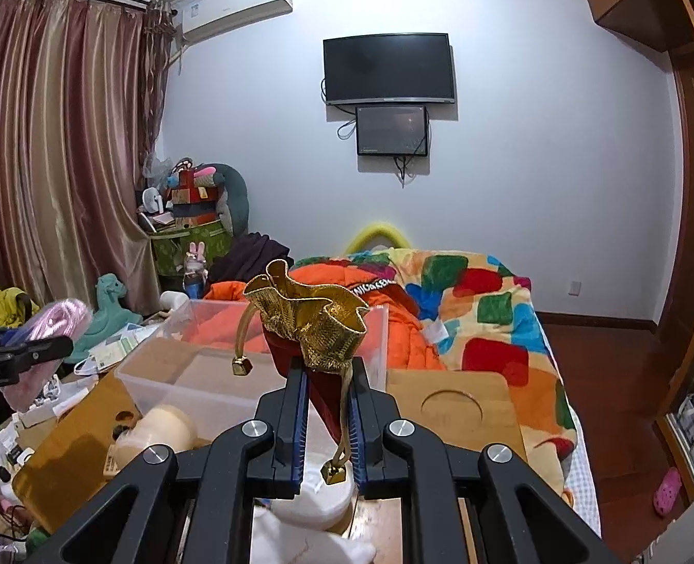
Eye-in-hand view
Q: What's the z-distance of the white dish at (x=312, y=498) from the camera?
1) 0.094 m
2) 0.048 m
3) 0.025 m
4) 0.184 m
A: 4
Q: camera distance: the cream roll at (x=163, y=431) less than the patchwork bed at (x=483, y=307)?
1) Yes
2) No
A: 1
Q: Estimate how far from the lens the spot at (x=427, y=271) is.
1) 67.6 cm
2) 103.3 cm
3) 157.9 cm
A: 2
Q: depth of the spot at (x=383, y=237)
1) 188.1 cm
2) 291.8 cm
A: 1
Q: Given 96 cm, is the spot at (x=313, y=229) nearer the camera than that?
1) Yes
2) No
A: 2
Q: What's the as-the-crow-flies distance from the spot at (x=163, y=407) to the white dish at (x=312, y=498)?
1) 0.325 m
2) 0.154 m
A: 2
